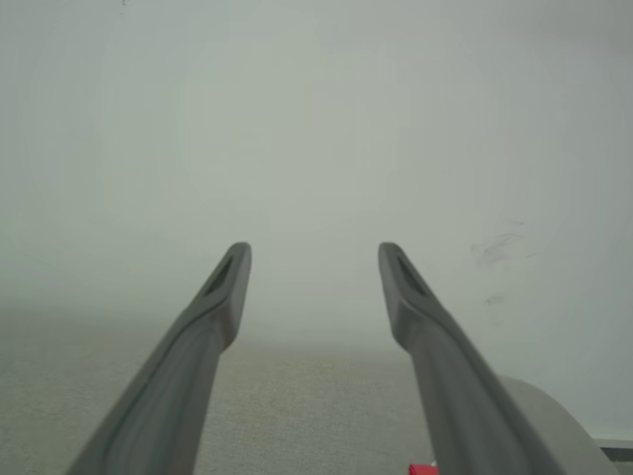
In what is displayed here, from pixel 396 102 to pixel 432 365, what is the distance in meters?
0.51

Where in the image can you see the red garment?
[421, 470]

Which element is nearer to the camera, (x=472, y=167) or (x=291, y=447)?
(x=291, y=447)

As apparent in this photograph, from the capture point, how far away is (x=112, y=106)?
1.831ft

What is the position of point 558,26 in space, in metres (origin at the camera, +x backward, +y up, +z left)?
(-0.460, 0.313, -0.359)

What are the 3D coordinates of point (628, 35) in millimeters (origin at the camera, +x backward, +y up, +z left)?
(-451, 299, -464)

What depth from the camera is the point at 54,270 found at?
2.175 ft

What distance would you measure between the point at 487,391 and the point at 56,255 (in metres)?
0.83

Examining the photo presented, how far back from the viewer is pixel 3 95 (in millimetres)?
574

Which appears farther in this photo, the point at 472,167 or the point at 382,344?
the point at 382,344

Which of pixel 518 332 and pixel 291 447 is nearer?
pixel 291 447

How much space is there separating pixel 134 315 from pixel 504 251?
2.407 feet

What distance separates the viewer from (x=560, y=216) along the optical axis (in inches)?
21.03

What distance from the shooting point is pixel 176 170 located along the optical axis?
0.58 m

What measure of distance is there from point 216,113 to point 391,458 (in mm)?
543

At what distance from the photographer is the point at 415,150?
0.53 m

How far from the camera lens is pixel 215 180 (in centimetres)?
57.6

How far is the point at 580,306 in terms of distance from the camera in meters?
0.57
